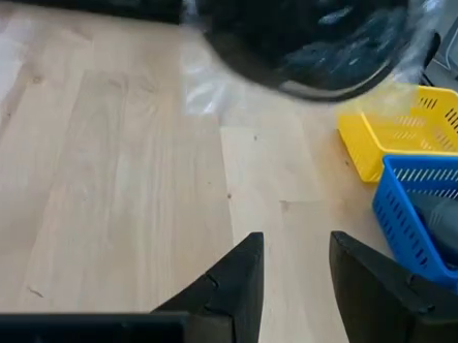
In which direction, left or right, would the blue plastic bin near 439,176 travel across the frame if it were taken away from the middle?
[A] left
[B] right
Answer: [B] right
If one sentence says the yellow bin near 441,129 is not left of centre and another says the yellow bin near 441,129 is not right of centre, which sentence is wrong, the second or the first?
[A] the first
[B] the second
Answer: [B] the second
